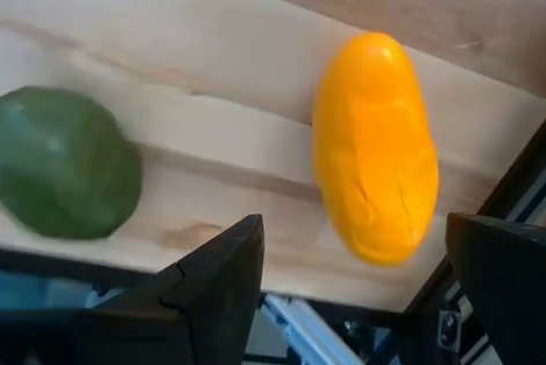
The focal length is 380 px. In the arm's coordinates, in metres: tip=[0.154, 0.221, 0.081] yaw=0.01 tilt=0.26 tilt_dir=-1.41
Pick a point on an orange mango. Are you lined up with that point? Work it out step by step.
Orange mango: pixel (376, 145)
Where the gripper would land: (345, 146)
Offset right in the picture ≈ 0.012 m
Offset up in the picture ≈ 0.001 m
Picture right, in the arm's axes = (cos(yaw), sin(yaw)) = (cos(0.01), sin(0.01)) = (1.000, 0.010)
Picture up, in the arm's axes = (-sin(yaw), cos(yaw)) = (-0.010, 1.000)
Move = offset right * picture right + offset up * picture up = 0.012 * (1.000, 0.010) + 0.001 * (-0.010, 1.000) = (0.012, 0.001) m
Target = tip + move = (0.154, 0.221) + (0.012, 0.001) = (0.166, 0.222) m
Distance to move = sqrt(0.012^2 + 0.001^2) = 0.012 m
Lined up (within 0.02 m)? 0.012 < 0.02, so yes
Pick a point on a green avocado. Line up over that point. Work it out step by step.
Green avocado: pixel (59, 162)
Where the gripper would land: (345, 146)
Offset right in the picture ≈ -0.111 m
Offset up in the picture ≈ -0.005 m
Picture right, in the arm's axes = (cos(yaw), sin(yaw)) = (cos(0.01), sin(0.01)) = (1.000, 0.010)
Picture up, in the arm's axes = (-sin(yaw), cos(yaw)) = (-0.010, 1.000)
Move = offset right * picture right + offset up * picture up = -0.111 * (1.000, 0.010) + (-0.005) * (-0.010, 1.000) = (-0.111, -0.006) m
Target = tip + move = (0.154, 0.221) + (-0.111, -0.006) = (0.043, 0.215) m
Distance to move = sqrt((-0.111)^2 + (-0.006)^2) = 0.111 m
Lined up before the move (within 0.02 m)? 0.111 >= 0.02, so no
